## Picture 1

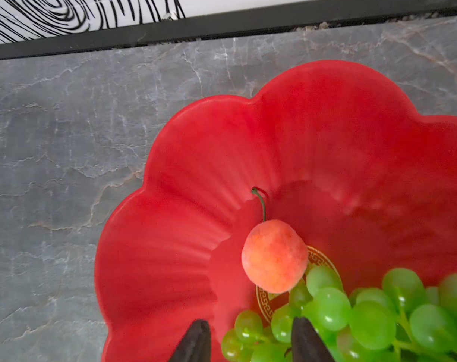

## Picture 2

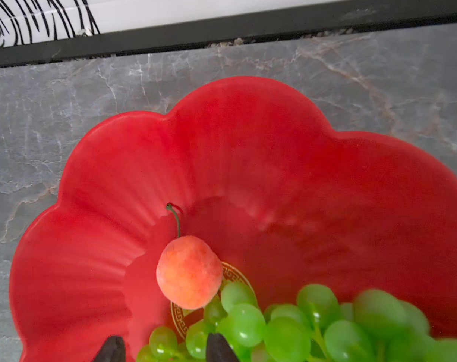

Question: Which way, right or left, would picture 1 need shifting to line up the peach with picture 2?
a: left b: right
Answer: a

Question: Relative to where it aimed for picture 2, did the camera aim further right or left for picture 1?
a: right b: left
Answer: b

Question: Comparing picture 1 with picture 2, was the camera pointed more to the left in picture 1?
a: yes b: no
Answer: a

